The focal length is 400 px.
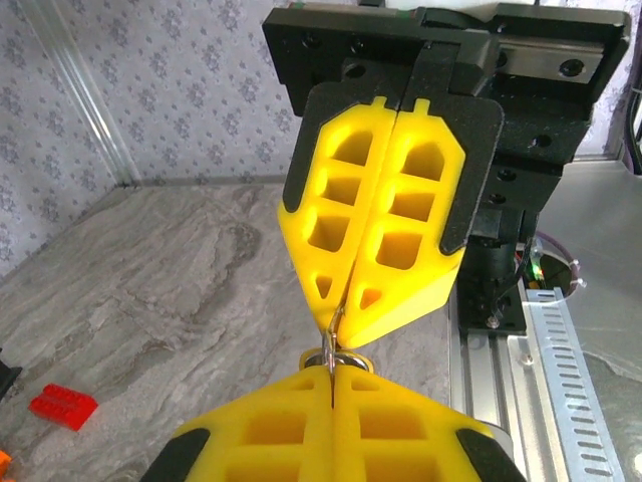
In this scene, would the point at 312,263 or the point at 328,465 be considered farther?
the point at 312,263

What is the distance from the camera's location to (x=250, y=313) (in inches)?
20.03

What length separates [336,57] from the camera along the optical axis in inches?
4.75

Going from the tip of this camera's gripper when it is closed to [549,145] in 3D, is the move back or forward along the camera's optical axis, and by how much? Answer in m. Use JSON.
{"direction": "forward", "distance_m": 0.033}

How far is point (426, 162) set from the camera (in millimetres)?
105

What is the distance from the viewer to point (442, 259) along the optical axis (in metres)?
0.096

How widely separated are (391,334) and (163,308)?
0.314 m

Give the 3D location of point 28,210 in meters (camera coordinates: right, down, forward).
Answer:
(-0.555, -0.059, 0.727)

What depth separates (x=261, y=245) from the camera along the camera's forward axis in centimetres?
62.2

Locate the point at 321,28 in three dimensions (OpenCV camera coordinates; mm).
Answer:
(-1, -62, 114)

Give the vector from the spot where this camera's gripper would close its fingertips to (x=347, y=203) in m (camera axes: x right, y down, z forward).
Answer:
(0.005, -0.046, 0.018)

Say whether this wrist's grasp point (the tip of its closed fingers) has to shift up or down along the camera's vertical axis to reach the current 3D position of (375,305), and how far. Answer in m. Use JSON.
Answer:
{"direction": "up", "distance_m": 0.019}

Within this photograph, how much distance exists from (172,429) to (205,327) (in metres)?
0.132

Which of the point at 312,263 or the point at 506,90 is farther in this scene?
the point at 506,90

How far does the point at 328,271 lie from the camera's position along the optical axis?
102 millimetres

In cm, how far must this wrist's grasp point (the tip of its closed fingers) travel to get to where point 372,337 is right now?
1.9

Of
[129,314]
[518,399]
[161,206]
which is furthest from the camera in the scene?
[161,206]

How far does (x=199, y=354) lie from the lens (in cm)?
46.8

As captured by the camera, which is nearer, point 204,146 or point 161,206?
point 161,206

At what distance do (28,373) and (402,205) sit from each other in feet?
1.882

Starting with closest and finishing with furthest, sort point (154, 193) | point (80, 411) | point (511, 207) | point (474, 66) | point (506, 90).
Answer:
point (474, 66), point (506, 90), point (511, 207), point (80, 411), point (154, 193)

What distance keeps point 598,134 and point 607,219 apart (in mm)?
200

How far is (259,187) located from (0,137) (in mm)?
454

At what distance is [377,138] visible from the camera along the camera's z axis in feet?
0.337

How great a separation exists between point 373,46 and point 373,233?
5.5 cm

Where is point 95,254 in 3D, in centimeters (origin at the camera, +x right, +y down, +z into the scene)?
(-39.9, 2.2, 67.7)

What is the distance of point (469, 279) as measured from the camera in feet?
1.582
